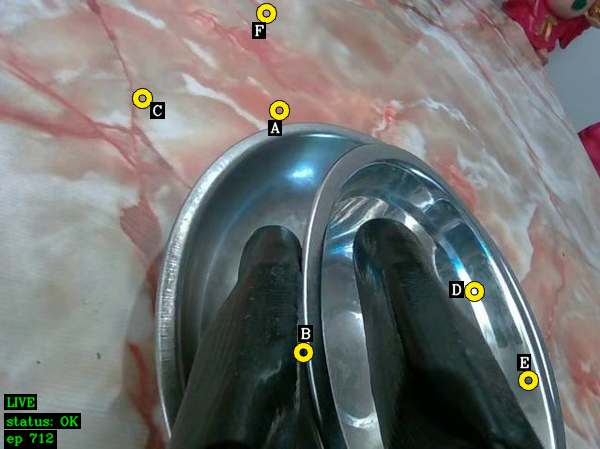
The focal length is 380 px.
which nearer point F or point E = Point E
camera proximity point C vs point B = Point B
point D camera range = 18.7 centimeters
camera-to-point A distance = 22.2 centimeters
